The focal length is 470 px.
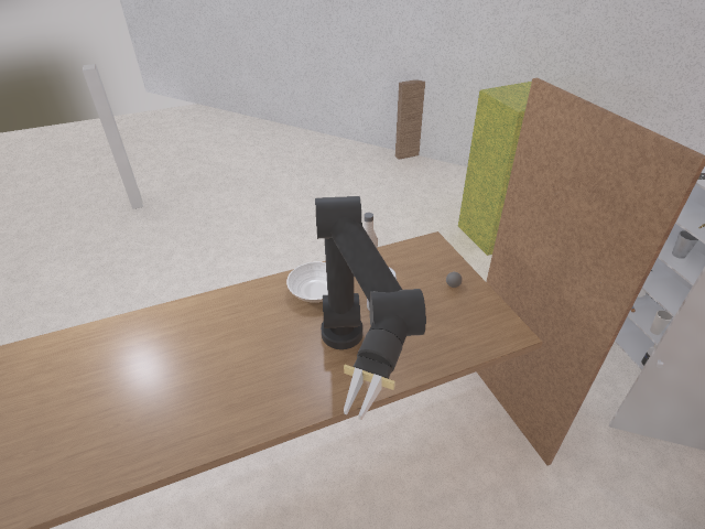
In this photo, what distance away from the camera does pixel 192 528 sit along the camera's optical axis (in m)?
1.84

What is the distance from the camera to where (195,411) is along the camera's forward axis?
3.920 feet

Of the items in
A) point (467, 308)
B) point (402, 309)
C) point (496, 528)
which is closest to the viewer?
point (402, 309)

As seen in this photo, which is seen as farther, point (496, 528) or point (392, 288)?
point (496, 528)

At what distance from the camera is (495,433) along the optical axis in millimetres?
2144

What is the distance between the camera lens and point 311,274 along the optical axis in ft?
5.16

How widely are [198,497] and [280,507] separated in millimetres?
342

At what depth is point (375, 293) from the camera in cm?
93.0

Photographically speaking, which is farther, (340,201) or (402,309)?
(340,201)

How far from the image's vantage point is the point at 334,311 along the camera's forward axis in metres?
1.28

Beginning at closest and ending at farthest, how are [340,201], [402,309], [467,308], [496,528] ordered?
[402,309], [340,201], [467,308], [496,528]

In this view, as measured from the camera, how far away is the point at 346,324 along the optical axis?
130.0 centimetres

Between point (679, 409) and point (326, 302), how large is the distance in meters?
1.66

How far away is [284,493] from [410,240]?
1159mm

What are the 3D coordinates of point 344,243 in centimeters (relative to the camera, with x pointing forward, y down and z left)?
(101.4, -4.6, 1.8)

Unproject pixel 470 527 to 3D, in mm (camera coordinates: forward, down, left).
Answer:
(1838, 1022, -461)

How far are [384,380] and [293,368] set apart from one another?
0.52 meters

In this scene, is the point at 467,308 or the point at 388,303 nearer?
the point at 388,303

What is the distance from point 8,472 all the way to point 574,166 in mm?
1715

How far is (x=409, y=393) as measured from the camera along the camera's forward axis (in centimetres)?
124.9

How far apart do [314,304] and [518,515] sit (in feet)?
4.02

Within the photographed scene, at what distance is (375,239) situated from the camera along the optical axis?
1499mm

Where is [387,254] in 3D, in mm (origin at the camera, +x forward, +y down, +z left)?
(1681, -37, -123)
